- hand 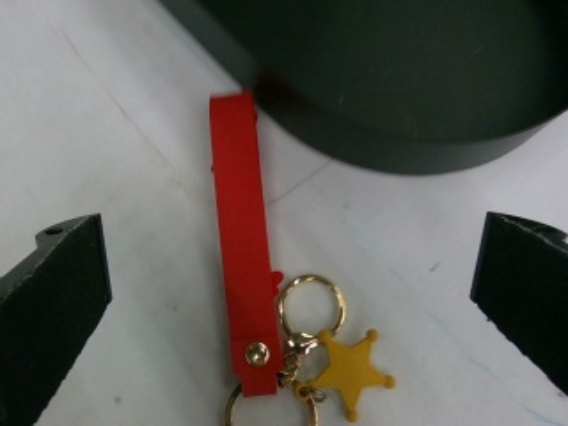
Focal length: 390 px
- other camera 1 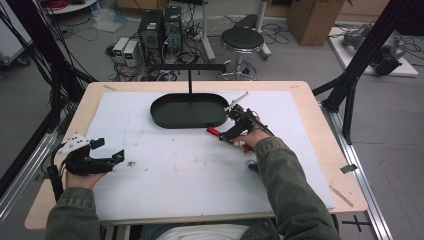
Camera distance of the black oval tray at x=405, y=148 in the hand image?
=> approximately 13.3 centimeters
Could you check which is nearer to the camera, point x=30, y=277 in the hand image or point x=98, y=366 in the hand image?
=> point x=30, y=277 in the hand image
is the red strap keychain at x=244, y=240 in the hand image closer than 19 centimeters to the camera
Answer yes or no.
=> yes
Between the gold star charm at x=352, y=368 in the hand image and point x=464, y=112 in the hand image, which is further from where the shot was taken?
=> point x=464, y=112 in the hand image
